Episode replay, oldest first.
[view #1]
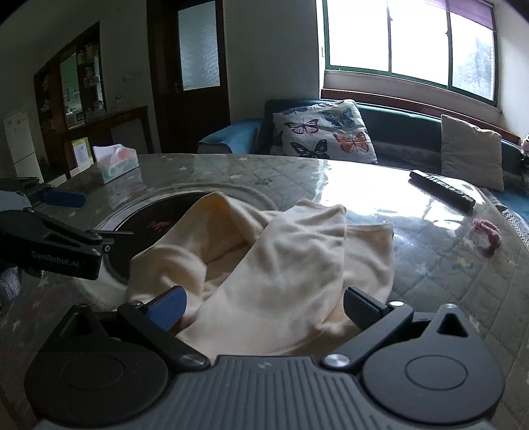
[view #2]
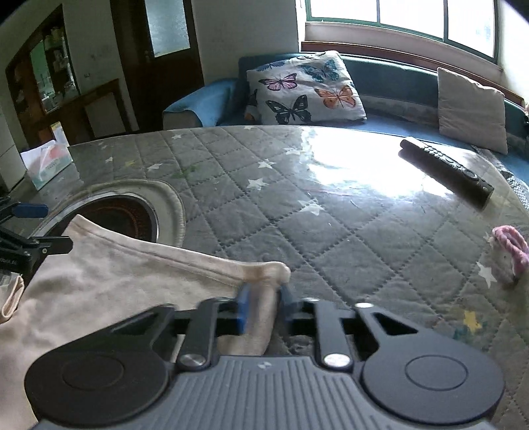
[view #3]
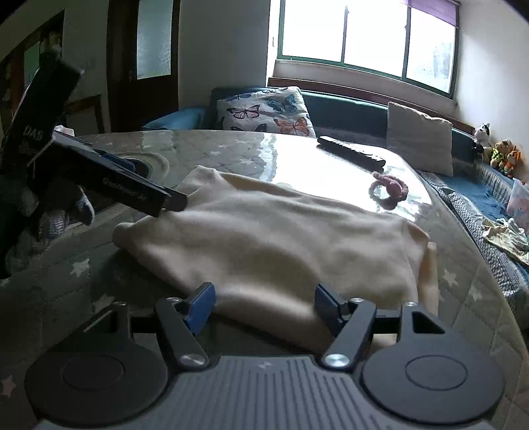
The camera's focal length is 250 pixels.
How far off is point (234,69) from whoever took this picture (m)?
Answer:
1.69
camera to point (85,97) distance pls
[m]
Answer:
1.88
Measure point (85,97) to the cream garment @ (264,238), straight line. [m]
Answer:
2.98
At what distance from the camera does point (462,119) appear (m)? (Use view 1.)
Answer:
1.59
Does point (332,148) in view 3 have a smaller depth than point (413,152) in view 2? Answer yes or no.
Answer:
No
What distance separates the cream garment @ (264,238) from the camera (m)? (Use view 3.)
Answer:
0.20
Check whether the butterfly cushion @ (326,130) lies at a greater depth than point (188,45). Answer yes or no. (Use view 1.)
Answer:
No
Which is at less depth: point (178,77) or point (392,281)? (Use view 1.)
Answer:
point (392,281)
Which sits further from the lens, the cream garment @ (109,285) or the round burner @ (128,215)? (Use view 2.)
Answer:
round burner
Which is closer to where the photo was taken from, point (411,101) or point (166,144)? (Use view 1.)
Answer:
point (411,101)
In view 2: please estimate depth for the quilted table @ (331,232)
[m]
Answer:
0.22
